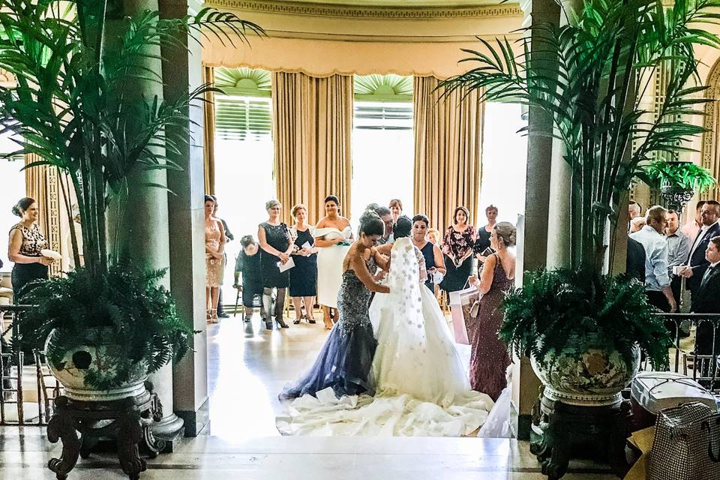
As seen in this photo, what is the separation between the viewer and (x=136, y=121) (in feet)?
12.0

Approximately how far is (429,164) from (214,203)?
140 inches

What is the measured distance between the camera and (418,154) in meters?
10.4

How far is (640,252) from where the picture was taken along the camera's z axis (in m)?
6.41

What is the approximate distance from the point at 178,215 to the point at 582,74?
2.44 m

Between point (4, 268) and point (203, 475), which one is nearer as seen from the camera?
point (203, 475)

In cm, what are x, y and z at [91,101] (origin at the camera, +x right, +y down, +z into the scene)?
(-134, -69, 334)

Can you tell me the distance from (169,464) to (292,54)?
7.22m

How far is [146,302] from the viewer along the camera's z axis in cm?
352

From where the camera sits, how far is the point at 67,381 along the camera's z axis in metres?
3.48

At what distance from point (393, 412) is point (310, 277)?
12.8ft

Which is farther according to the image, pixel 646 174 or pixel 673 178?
pixel 673 178

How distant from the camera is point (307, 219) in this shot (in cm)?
1026

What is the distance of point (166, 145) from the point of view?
3762mm

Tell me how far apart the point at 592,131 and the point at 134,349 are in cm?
259

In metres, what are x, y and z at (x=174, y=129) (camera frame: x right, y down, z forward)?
(-1.11, -0.66, 4.02)

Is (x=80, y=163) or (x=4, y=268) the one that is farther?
(x=4, y=268)

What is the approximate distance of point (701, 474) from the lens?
3.11 m

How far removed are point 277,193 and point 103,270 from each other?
655 centimetres

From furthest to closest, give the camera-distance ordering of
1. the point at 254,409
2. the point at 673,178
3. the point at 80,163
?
the point at 673,178 > the point at 254,409 > the point at 80,163

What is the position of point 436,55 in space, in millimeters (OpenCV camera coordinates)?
(1139, -2756, 10055)

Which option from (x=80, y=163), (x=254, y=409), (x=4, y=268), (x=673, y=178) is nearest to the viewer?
(x=80, y=163)

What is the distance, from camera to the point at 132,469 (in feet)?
11.5
